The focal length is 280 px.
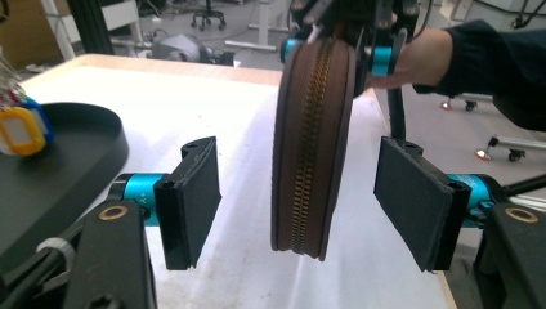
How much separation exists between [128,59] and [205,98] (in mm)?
248

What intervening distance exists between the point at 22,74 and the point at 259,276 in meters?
2.496

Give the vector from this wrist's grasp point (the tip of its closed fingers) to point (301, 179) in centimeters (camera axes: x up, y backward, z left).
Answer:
(-0.3, -0.2, -0.2)

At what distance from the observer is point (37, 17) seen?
189.2 centimetres

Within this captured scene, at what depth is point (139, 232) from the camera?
2.37 inches

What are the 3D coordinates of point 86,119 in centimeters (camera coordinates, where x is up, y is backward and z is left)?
(4.1, -32.0, 21.5)

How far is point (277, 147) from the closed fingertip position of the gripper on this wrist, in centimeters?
1.3

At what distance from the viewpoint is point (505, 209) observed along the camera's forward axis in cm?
6.5

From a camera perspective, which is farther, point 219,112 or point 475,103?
point 475,103

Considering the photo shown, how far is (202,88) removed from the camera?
0.435 meters

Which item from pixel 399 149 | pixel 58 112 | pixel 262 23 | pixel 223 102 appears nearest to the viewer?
pixel 399 149

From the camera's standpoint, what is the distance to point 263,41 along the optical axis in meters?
2.614

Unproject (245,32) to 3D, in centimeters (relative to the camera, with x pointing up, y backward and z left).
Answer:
(132.3, -303.0, 30.3)

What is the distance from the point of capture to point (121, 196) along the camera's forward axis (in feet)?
0.267

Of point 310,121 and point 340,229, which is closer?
point 310,121

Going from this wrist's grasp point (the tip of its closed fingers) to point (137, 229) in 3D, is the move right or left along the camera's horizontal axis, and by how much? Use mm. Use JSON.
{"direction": "left", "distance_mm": 39}

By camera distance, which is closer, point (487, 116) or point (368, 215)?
point (368, 215)

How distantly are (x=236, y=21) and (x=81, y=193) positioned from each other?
3589 mm

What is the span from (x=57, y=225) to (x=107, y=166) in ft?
0.210

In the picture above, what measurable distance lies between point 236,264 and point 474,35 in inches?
12.08

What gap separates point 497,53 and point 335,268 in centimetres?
26.2

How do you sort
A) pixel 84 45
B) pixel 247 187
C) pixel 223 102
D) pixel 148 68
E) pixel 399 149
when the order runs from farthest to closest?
pixel 84 45 > pixel 148 68 > pixel 223 102 > pixel 247 187 > pixel 399 149

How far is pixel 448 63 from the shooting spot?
28.3 cm

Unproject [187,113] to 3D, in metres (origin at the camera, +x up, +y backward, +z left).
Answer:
(0.054, -0.370, 0.114)

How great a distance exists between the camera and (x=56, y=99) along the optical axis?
384 mm

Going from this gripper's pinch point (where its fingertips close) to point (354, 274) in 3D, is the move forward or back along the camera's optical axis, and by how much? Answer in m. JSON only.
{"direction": "forward", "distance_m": 0.089}

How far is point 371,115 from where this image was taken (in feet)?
1.308
